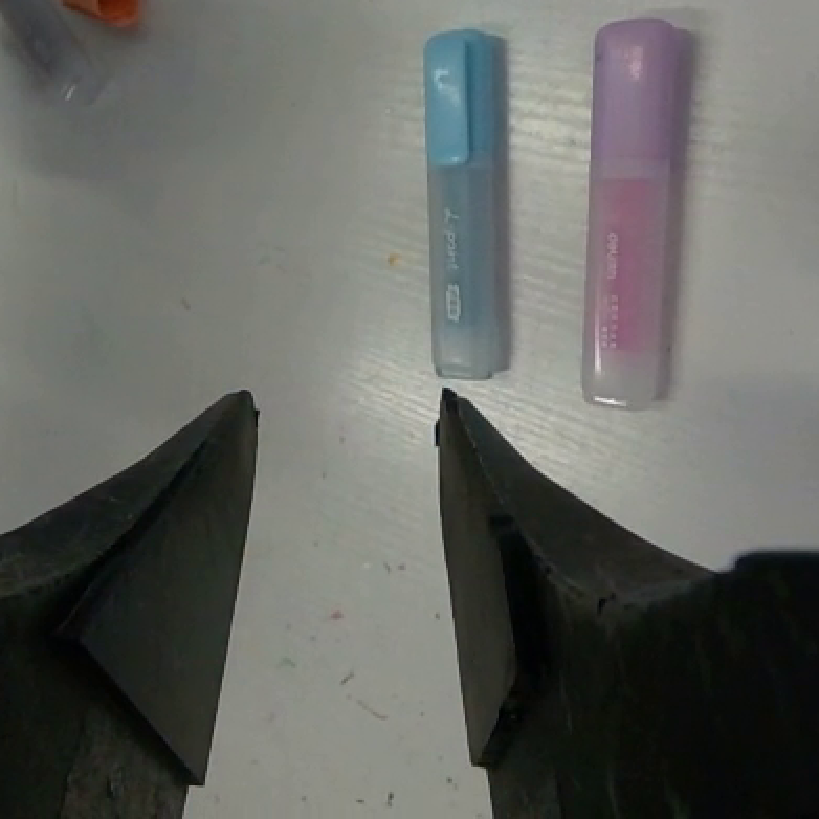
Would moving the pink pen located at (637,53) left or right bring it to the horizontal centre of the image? left
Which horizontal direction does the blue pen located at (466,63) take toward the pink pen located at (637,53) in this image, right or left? right
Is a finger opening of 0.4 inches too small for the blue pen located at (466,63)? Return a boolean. true
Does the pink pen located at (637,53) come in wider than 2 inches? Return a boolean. false
